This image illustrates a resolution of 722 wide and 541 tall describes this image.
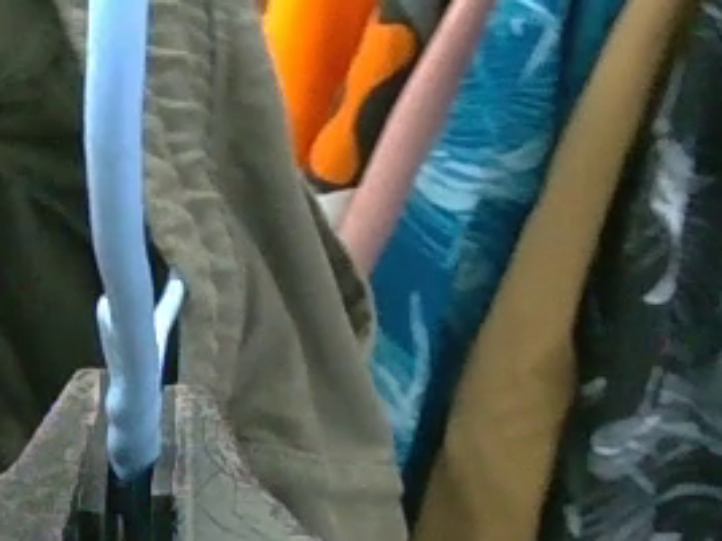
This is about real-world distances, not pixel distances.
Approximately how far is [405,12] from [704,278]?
0.141 m

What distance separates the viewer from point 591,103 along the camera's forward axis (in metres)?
0.380

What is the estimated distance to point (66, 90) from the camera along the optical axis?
25.2 centimetres

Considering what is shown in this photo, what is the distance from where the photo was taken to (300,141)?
0.513 meters

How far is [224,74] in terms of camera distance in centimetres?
25.6

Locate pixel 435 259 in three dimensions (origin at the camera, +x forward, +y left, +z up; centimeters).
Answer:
(40.3, -2.4, 0.4)

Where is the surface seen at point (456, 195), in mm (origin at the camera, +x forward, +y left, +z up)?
(391, -30, 25)

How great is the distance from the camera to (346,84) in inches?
17.82

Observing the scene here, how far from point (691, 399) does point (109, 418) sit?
357 mm

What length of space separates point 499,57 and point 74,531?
0.306 metres

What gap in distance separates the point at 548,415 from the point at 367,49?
0.151m

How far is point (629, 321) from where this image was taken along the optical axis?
379 millimetres

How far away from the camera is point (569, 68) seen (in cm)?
39.4

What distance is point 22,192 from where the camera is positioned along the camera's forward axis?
0.873ft
